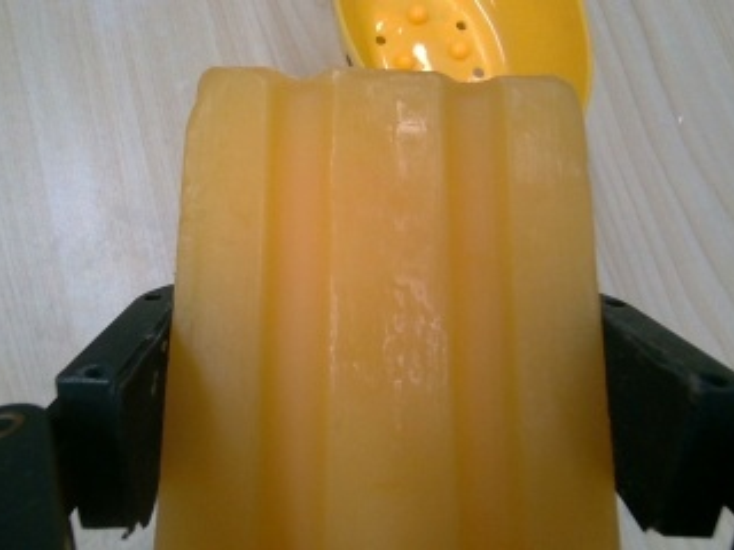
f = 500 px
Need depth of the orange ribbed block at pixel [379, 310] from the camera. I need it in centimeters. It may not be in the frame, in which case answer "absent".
7.6
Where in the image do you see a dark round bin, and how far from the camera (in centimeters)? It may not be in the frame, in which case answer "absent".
absent
